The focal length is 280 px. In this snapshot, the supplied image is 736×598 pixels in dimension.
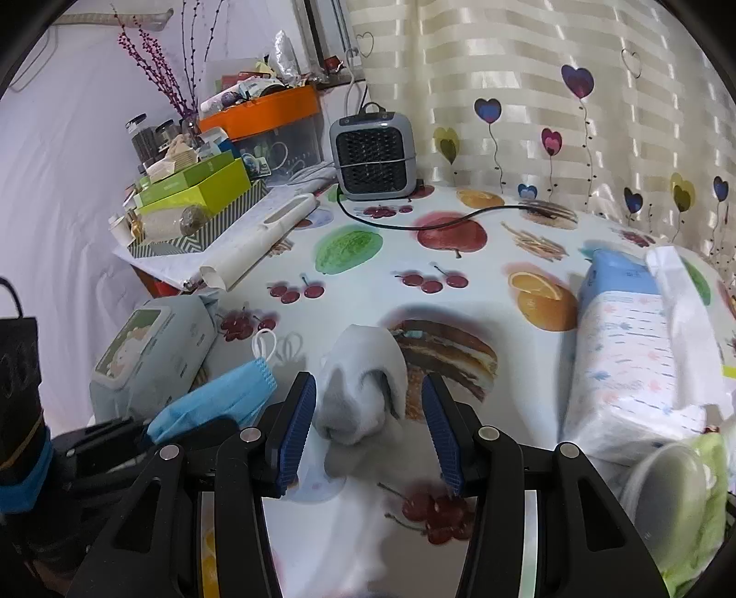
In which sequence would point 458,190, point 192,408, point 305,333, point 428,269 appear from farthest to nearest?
point 458,190 > point 428,269 > point 305,333 > point 192,408

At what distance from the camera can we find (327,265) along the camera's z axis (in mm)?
310

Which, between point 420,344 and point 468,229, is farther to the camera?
point 468,229

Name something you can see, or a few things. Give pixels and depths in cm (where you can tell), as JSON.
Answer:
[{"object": "crumpled white sock", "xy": [363, 391], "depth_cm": 14.0}, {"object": "tissue pack", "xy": [630, 349]}]

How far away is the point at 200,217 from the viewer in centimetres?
42.2

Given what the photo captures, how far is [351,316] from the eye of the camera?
248 millimetres

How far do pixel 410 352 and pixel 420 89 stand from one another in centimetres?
46.3

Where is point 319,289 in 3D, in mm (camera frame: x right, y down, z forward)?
(-46, -19, 281)

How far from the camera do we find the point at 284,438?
0.253 feet

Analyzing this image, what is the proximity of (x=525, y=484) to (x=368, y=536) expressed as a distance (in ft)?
0.355

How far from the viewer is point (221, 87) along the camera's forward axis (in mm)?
457

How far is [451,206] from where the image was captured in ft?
1.198

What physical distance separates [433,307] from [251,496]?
0.683 ft

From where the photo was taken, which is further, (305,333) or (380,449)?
(305,333)

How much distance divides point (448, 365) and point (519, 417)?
0.064 metres

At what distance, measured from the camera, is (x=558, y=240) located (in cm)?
27.6

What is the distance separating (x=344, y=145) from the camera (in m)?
0.354

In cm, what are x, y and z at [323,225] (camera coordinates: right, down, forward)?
(-6.0, -11.8, 38.4)
